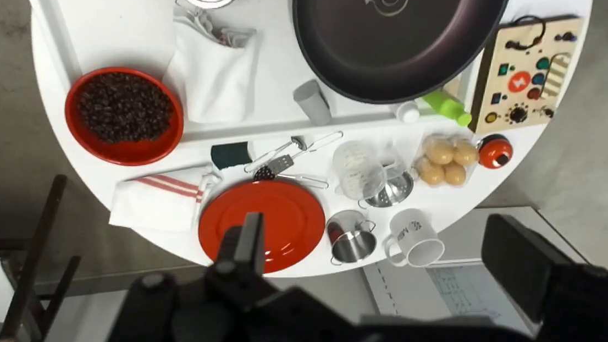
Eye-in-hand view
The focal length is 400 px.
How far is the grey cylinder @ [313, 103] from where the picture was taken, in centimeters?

64.4cm

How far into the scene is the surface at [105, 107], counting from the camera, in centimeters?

59.7cm

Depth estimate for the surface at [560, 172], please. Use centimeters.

188.9cm

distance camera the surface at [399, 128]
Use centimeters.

73.0cm

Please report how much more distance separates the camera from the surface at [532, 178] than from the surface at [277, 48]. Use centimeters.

126.1cm

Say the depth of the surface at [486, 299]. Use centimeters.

156.1cm

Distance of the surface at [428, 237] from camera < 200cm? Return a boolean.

true

